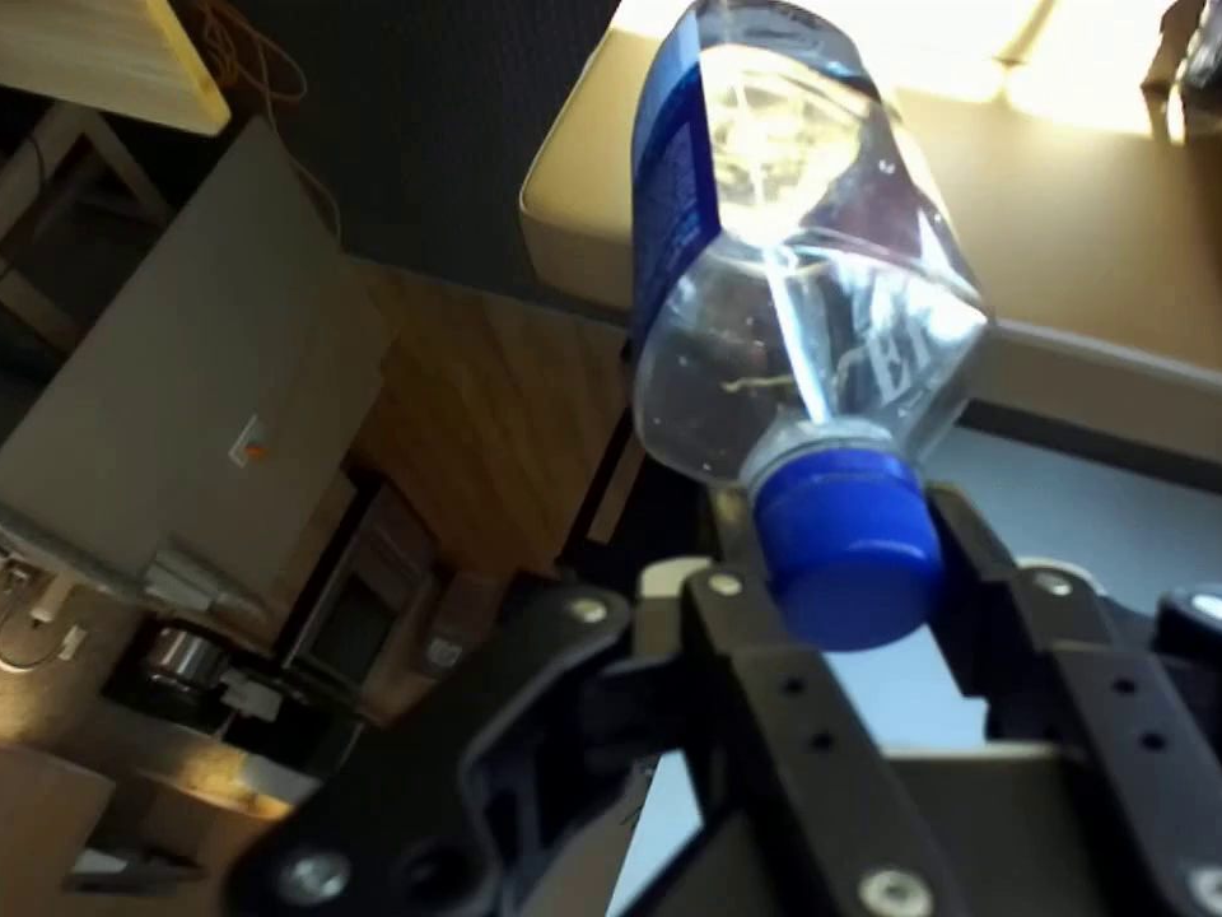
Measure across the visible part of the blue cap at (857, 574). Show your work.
Actual size ≈ 3.3 cm
Edges: (826, 451), (875, 645)
Apparent size = √((875 − 826)² + (645 − 451)²) = 200 px
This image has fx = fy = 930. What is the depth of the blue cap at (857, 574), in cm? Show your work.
Depth = focal length × actual size / apparent size = 930 × 3.3 / 200 = 15.3 cm
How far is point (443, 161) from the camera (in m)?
1.892
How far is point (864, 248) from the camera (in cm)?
17.1
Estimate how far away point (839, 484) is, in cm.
15.0
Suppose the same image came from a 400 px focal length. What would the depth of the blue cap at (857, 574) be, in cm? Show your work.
Depth = focal length × actual size / apparent size = 400 × 3.3 / 200 = 6.6 cm
